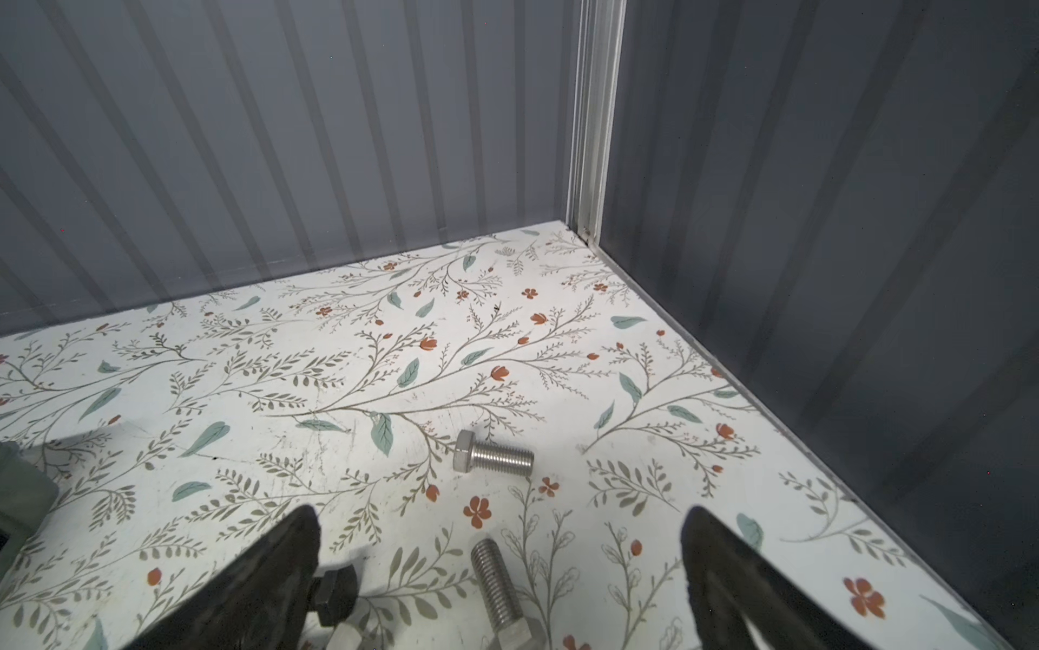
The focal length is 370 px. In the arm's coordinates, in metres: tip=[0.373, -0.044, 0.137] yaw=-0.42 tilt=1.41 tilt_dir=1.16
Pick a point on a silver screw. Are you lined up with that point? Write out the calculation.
Silver screw: pixel (474, 454)
Spot straight below the gripper: below the image
Gap right in the image ≈ -0.018 m
Gap up in the image ≈ 0.093 m
Image right, in the arm's axes = (cos(yaw), sin(yaw)) = (cos(-0.42), sin(-0.42)) = (0.913, -0.408)
Image up, in the arm's axes = (-sin(yaw), cos(yaw)) = (0.408, 0.913)
Move = gap right × image right + gap up × image up = -0.018 × (0.913, -0.408) + 0.093 × (0.408, 0.913) = (0.022, 0.092) m
Goal = tip + move = (0.373, -0.044) + (0.022, 0.092) = (0.395, 0.048) m
Distance to move = √(0.022² + 0.092²) = 0.095 m
Lined up (within 0.02 m)? 0.095 ≥ 0.02, so no
